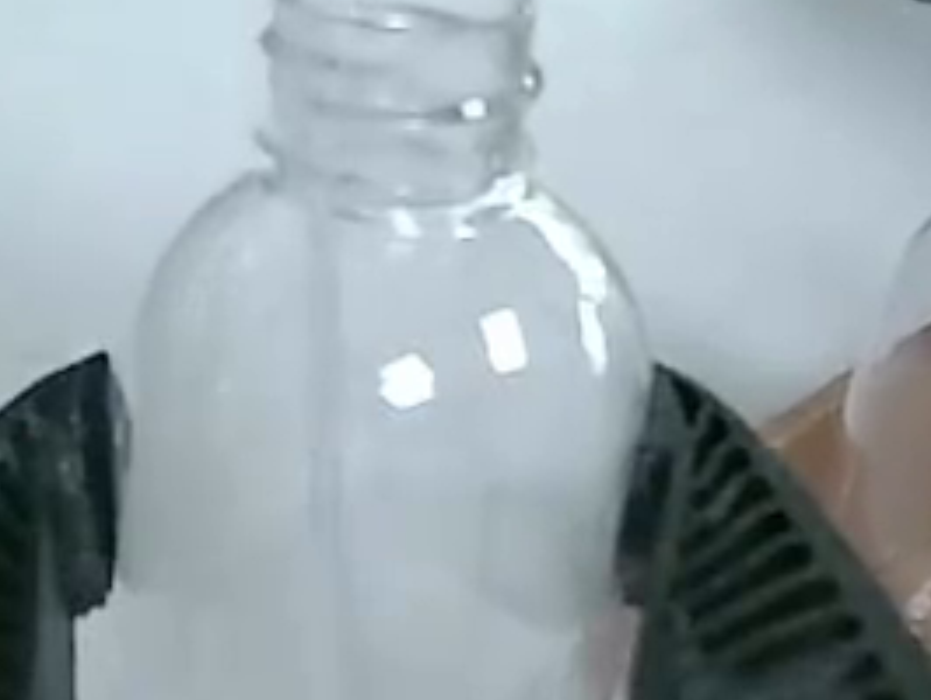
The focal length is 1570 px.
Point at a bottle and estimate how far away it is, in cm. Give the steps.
Location: (393, 365)
Opposite edges: (128, 501), (613, 539)
Span in the image = √((613 - 128)² + (539 - 501)²) = 486 px
Actual span ≈ 4.1 cm
Depth = focal length · actual span / span in the image = 1570 · 4.1 / 486 = 13.2 cm
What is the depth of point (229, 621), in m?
0.13
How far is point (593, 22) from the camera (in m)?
0.49
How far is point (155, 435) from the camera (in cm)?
13.2
